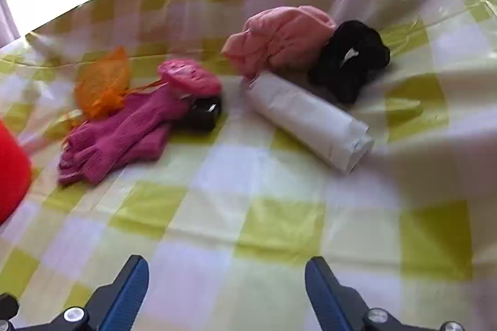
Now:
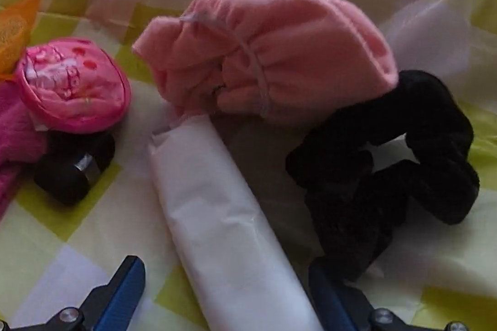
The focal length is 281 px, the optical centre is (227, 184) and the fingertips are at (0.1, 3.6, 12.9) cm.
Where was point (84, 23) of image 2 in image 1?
[169, 56]
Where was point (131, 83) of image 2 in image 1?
[216, 77]
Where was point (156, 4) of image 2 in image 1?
[214, 36]
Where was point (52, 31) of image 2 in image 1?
[148, 65]
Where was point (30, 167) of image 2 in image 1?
[177, 121]
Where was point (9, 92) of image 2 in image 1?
[137, 97]
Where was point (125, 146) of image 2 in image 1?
[226, 104]
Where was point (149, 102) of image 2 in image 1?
[231, 83]
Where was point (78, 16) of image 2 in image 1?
[163, 54]
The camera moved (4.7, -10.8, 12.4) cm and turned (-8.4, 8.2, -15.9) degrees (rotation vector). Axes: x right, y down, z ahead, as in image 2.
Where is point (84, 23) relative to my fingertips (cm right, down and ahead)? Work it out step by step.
Match in image 1: (169, 56)
Lens distortion: too large to triangulate
Depth ≈ 17.4 cm
Right of the camera ≈ -11.3 cm
Down from the camera ≈ -12.8 cm
Offset = (right, down, depth) - fingertips = (-11.3, -12.8, 17.4) - (0.1, 3.6, 12.9) = (-11.4, -16.4, 4.5) cm
Between the fingers? no
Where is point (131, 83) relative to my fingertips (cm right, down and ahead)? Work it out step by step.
Match in image 1: (216, 77)
Lens distortion: too large to triangulate
Depth ≈ 16.2 cm
Right of the camera ≈ -6.1 cm
Down from the camera ≈ -6.4 cm
Offset = (right, down, depth) - fingertips = (-6.1, -6.4, 16.2) - (0.1, 3.6, 12.9) = (-6.2, -10.0, 3.3) cm
Between the fingers? no
